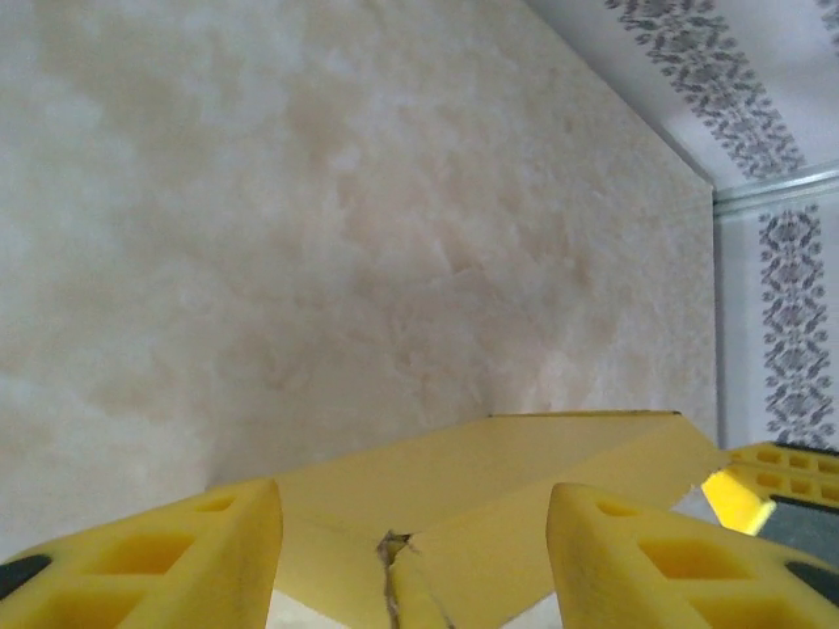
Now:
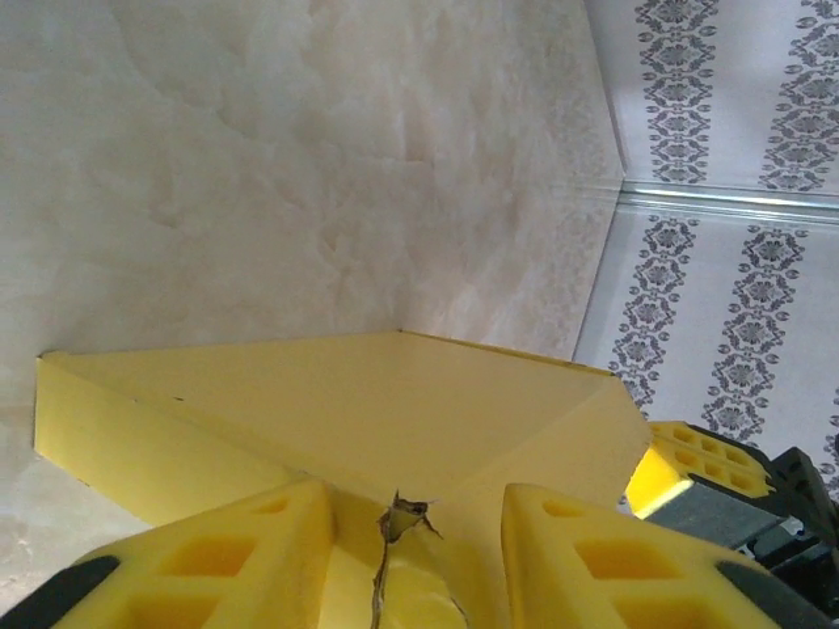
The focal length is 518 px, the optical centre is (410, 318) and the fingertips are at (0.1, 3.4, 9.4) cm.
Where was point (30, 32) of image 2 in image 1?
[174, 303]
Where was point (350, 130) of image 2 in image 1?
[397, 271]
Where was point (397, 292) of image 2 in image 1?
[480, 380]
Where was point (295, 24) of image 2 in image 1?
[333, 219]
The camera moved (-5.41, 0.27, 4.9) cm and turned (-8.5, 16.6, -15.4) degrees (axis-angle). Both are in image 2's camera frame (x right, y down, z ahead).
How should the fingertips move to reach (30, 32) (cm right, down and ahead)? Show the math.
Match in image 1: (174, 303)
Lens distortion: small
With the camera's turn undone = (174, 303) rotated by (8.5, -16.6, 15.4) degrees = (-22, 113)
Disparity in y = 113 - 32 = 81 px
Pixels from centre = 113 - 318 = -205 px
Depth = (focal length * move down - pixels from centre * move ahead) / disparity = (518 * 0.27 - (-205) * 4.9) / 81 = (139.86 - (-1004.5)) / 81 = 1144.36 / 81 = 14.1 cm
Right of the camera ≈ -10.5 cm
Down from the camera ≈ -7.9 cm
From the fingertips = (right, down, depth) - fingertips = (-10.5, -7.9, 14.1) - (0.1, 3.4, 9.4) = (-10.6, -11.3, 4.7) cm
If I closed now, would that point be between the fingertips? no
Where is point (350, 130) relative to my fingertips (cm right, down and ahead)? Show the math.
Match in image 1: (397, 271)
Lens distortion: small
With the camera's turn undone = (397, 271) rotated by (8.5, -16.6, 15.4) degrees = (266, 165)
Disparity in x = 266 - 350 = -84 px
Pixels from centre = 266 - 410 = -144 px
Depth = (focal length * move right - pixels from centre * move ahead) / disparity = (518 * (-5.41) - (-144) * 4.9) / (-84) = (-2802.38 - (-705.6)) / (-84) = -2096.78 / (-84) = 25.0 cm
Right of the camera = (x - centre x) * depth / focal length = (350 - 410) * 25.0 / 518 = -2.9 cm
Down from the camera = (y - centre y) * depth / focal length = (130 - 318) * 25.0 / 518 = -9.1 cm
From the fingertips = (right, down, depth) - fingertips = (-2.9, -9.1, 25.0) - (0.1, 3.4, 9.4) = (-3.0, -12.5, 15.6) cm
If I closed now, would that point be between the fingertips? no
